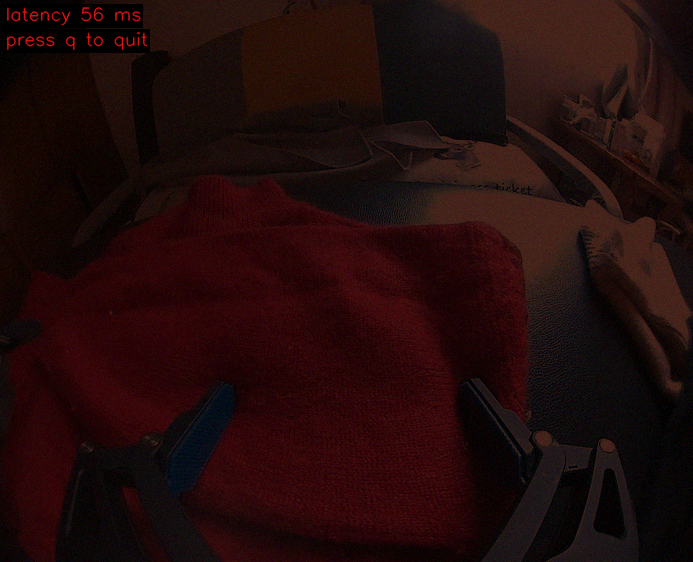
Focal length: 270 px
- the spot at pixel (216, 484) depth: 0.083 m
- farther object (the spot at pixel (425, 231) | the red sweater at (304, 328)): the spot at pixel (425, 231)
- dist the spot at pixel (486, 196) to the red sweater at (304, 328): 0.232 m
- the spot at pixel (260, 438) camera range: 0.103 m
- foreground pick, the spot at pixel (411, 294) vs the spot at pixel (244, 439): the spot at pixel (244, 439)
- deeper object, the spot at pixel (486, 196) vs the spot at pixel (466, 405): the spot at pixel (486, 196)
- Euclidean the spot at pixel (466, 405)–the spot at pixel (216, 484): 0.113 m
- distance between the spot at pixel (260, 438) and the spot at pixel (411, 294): 0.110 m
